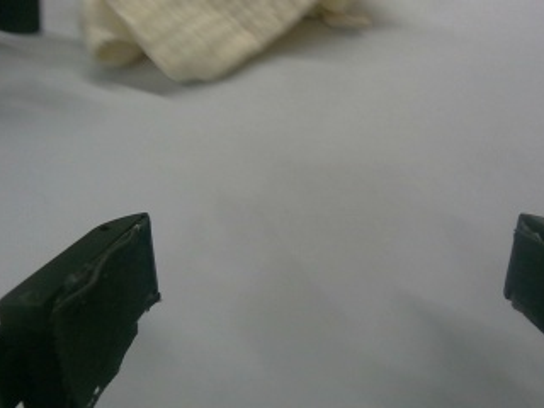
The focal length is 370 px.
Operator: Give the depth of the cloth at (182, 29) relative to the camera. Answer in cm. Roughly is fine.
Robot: 21 cm
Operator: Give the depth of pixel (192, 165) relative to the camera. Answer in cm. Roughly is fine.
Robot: 17 cm
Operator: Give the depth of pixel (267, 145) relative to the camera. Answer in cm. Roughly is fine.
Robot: 17 cm
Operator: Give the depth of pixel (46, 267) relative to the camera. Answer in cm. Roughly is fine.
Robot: 7 cm
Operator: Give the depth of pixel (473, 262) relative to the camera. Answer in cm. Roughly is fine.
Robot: 13 cm
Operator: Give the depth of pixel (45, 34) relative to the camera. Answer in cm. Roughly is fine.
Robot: 25 cm
